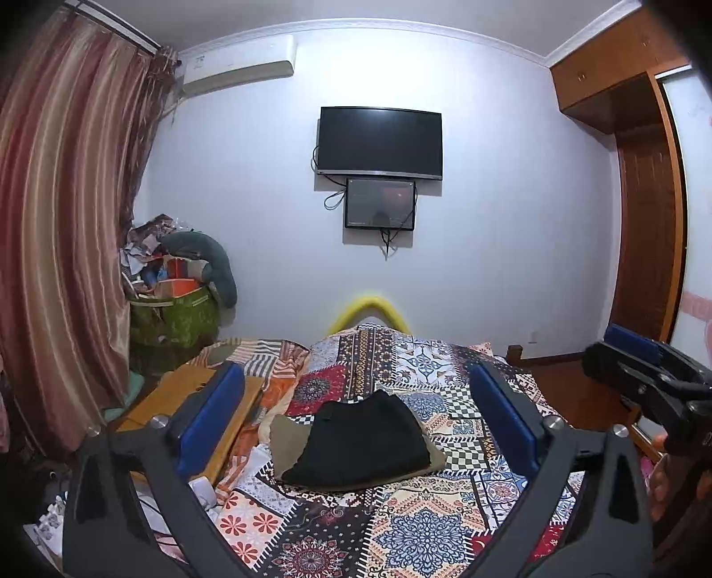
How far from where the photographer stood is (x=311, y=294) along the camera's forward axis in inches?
65.88

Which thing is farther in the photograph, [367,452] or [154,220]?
[154,220]

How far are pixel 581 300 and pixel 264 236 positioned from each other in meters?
2.438

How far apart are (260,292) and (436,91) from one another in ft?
5.719

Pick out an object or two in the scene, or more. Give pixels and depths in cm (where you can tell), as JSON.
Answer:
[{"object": "dark television", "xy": [381, 142], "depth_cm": 140.5}, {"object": "folded olive-tan garment", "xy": [285, 434], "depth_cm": 48.5}, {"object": "patchwork bedspread", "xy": [414, 525]}]

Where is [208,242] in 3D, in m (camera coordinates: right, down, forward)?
(-0.892, -0.266, 1.453)

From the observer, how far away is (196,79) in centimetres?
123.3

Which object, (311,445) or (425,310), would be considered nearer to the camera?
(311,445)

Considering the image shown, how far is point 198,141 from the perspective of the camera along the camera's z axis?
146.3 cm

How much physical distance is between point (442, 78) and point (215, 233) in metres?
1.820

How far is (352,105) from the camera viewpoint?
1.421 metres

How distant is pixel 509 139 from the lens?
4.711ft

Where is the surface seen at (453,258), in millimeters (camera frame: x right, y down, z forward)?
(592, -178, 1616)

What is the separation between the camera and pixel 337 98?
1.412 meters

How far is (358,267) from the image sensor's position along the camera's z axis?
1637 mm

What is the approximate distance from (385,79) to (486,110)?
698 mm

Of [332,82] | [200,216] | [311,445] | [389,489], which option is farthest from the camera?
[200,216]

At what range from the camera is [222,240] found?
5.246ft
